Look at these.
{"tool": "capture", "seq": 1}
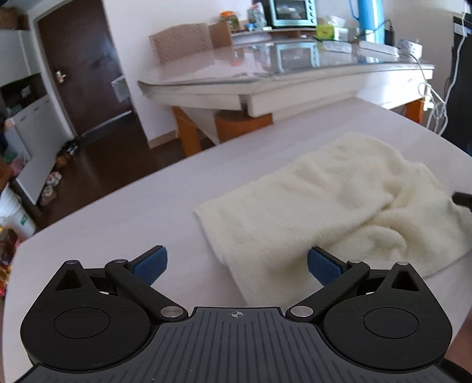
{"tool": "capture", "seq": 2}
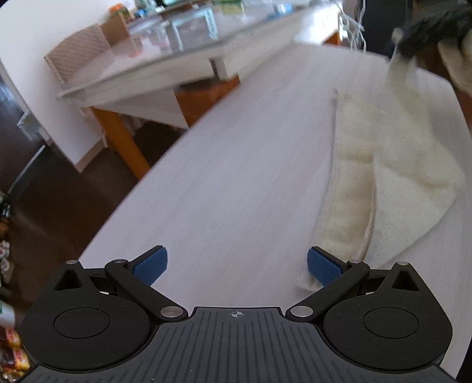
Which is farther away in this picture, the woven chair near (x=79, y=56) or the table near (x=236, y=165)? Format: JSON {"value": "woven chair"}
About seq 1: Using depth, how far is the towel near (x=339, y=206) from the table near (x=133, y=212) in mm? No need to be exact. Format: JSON {"value_mm": 249}
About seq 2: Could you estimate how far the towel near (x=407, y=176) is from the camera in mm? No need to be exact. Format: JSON {"value_mm": 166}
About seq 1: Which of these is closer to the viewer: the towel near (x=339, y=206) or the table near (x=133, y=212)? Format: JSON {"value": "towel"}
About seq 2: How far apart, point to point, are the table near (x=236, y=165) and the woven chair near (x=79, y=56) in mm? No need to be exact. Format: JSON {"value_mm": 1497}
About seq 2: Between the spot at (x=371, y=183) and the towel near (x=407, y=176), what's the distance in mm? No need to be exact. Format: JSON {"value_mm": 41}
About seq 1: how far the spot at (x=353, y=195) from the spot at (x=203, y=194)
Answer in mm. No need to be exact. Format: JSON {"value_mm": 175}
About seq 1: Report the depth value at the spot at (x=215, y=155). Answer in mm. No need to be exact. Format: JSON {"value_mm": 334}
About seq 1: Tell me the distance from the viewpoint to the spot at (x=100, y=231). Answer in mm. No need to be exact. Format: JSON {"value_mm": 249}
